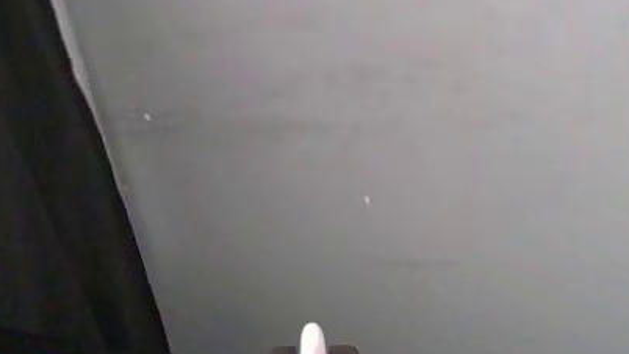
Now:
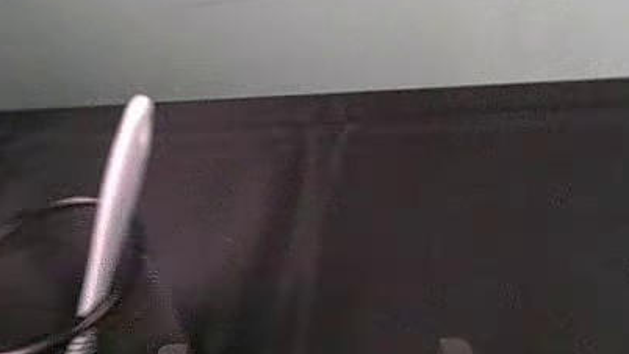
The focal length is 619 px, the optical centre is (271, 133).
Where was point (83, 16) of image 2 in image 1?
[281, 257]
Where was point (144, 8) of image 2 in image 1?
[345, 259]
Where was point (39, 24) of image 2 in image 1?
[236, 258]
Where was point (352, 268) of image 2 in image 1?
out of view
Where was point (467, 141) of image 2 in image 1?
out of view
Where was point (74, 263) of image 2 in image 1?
out of view
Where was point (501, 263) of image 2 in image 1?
out of view
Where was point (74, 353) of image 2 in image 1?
out of view
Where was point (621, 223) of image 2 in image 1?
out of view
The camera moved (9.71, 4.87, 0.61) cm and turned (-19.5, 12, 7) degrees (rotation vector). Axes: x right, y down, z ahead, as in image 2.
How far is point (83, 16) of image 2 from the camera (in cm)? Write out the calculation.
Same point in image 1: (281, 257)
Lens distortion: small
Corrected for the turn = (281, 257) rotated by (19.5, -12, -7) degrees = (152, 50)
Disparity in x = 152 - 83 = 69 px
Pixels from centre = 152 - 271 = -119 px
Depth = (focal length * move right - pixels from centre * move ahead) / disparity = (619 * 9.71 - (-119) * 0.61) / 69 = (6010.49 - (-72.59)) / 69 = 6083.08 / 69 = 88.2 cm
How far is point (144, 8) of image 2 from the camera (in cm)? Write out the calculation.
Same point in image 1: (345, 259)
Lens distortion: small
Corrected for the turn = (345, 259) rotated by (19.5, -12, -7) degrees = (216, 44)
Disparity in x = 216 - 144 = 72 px
Pixels from centre = 216 - 271 = -55 px
Depth = (focal length * move right - pixels from centre * move ahead) / disparity = (619 * 9.71 - (-55) * 0.61) / 72 = (6010.49 - (-33.55)) / 72 = 6044.04 / 72 = 83.9 cm
